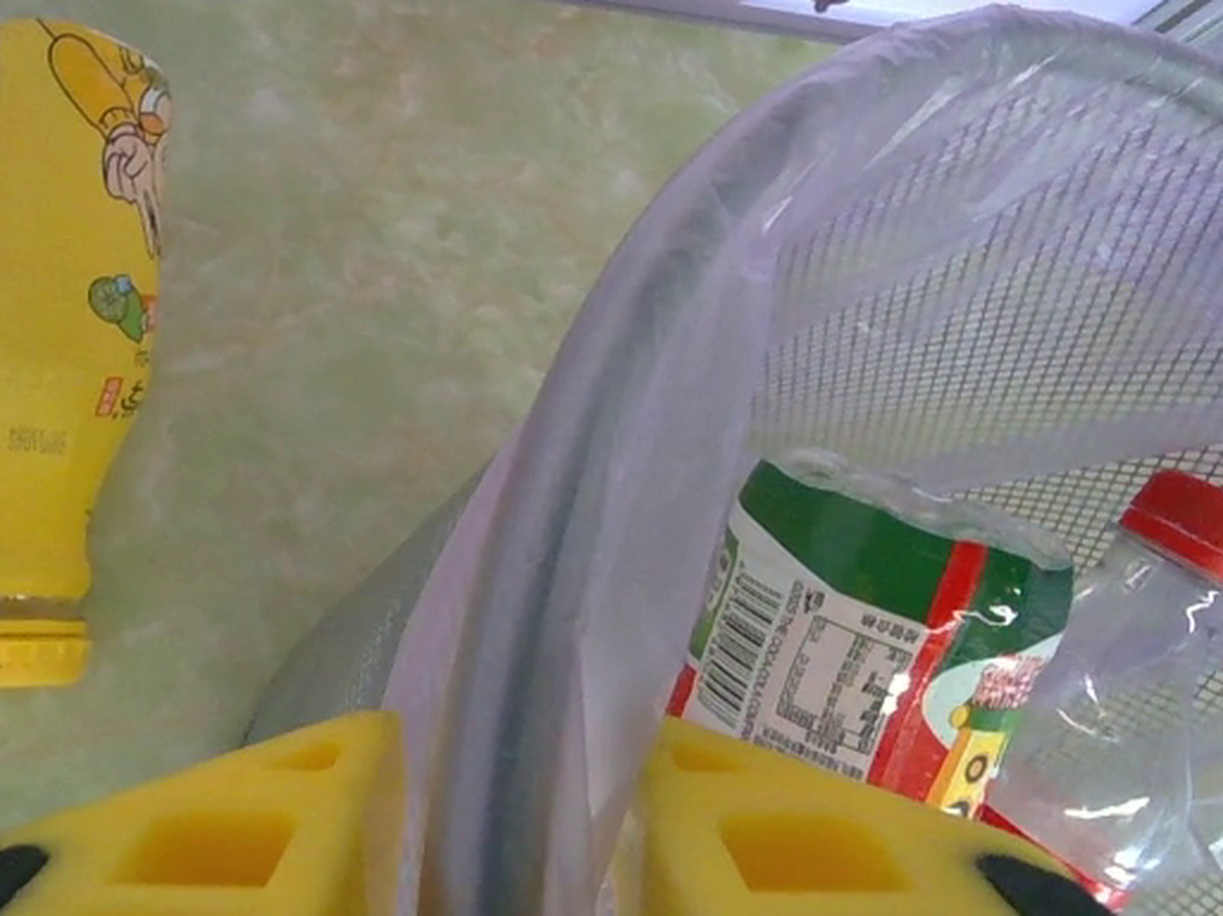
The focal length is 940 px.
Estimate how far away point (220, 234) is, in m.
0.38
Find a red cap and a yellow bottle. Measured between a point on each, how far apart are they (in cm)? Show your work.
Red cap: at (1169, 511), depth ≈ 20.5 cm
Yellow bottle: at (41, 332), depth ≈ 27.7 cm
Difference in the image plane ≈ 28.8 cm
Depth difference = 27.7 - 20.5 = 7.2 cm
Distance = √(difference in the image plane² + depth difference²) = √(28.8² + 7.2²) = 29.7 cm
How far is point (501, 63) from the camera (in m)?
0.48
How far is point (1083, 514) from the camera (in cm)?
21.9
